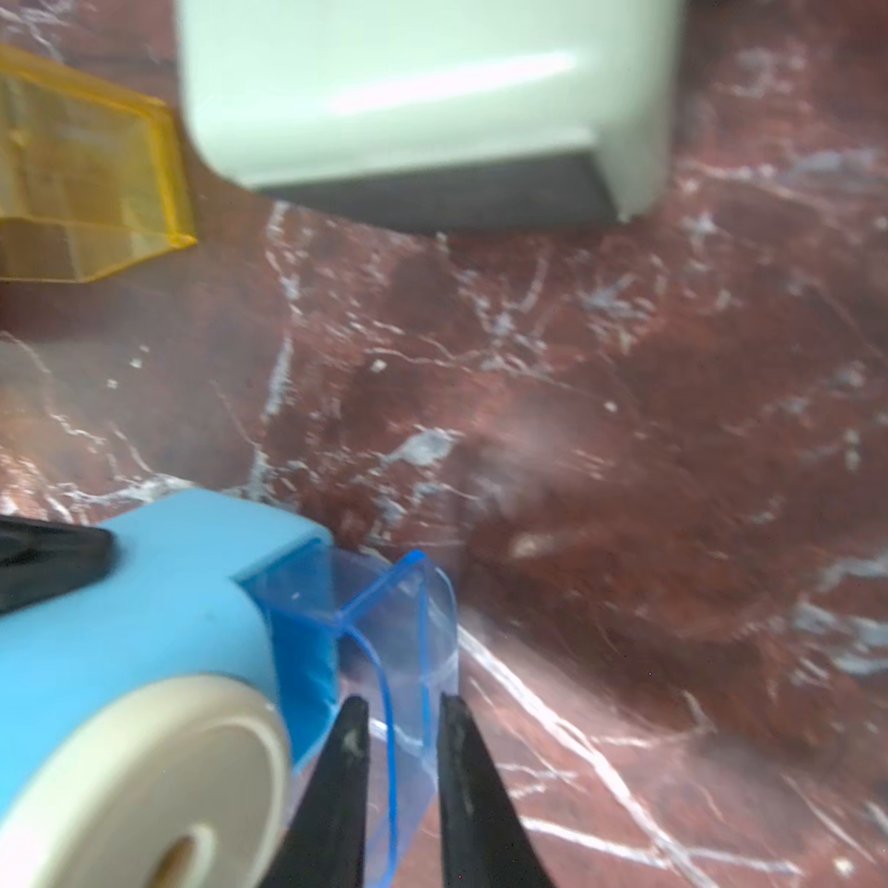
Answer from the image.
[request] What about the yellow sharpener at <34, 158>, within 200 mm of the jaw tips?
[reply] Yes.
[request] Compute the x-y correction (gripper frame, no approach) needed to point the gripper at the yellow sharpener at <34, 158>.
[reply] Left 76 mm, up 90 mm.
